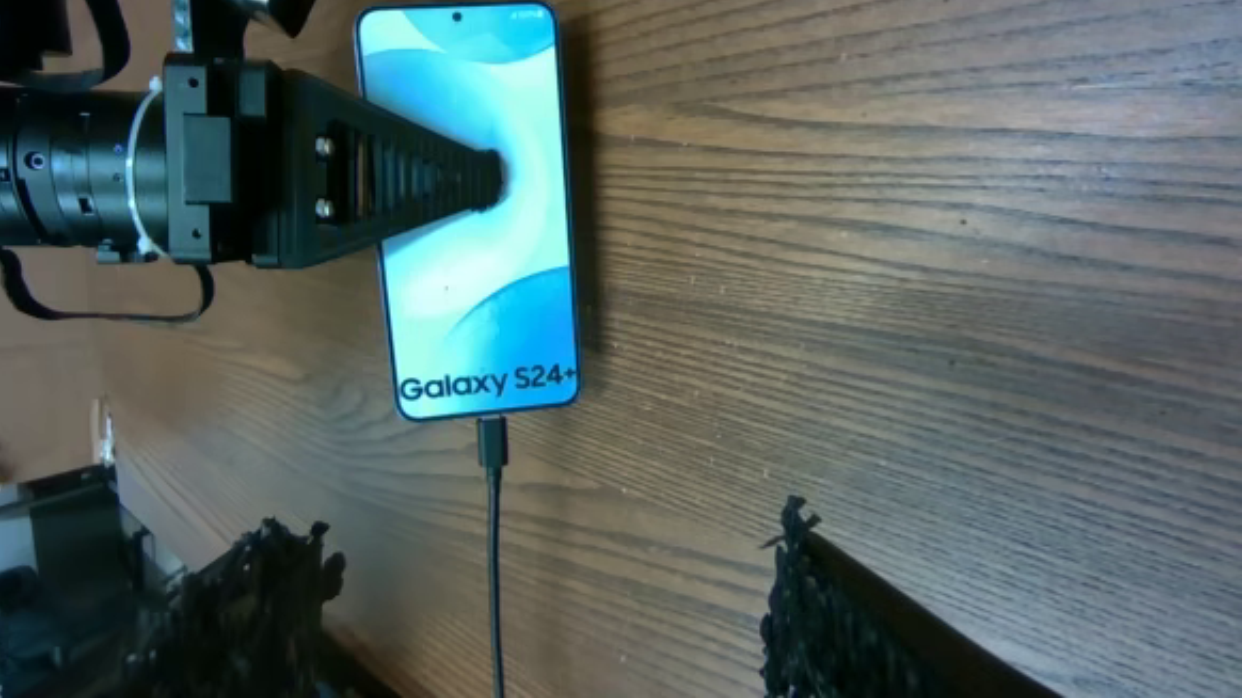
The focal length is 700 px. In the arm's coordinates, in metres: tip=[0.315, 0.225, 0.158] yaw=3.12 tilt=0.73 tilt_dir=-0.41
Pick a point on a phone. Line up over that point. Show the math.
Phone: pixel (457, 60)
Spot straight below the gripper: (891, 350)
Error right in the image ~ -0.142 m
Error up in the image ~ 0.097 m
Image right, in the arm's axes = (cos(yaw), sin(yaw)) = (cos(3.12), sin(3.12)) = (-1.000, 0.022)
Image up, in the arm's axes = (-sin(yaw), cos(yaw)) = (-0.022, -1.000)
Move = error right * image right + error up * image up = -0.142 * (-1.000, 0.022) + 0.097 * (-0.022, -1.000) = (0.140, -0.100) m
Target = tip + move = (0.315, 0.225) + (0.140, -0.100) = (0.455, 0.125) m
Distance to move = sqrt(0.140**2 + (-0.100)**2) = 0.172 m
Lined up before moving (within 0.02 m)? 0.172 >= 0.02, so no
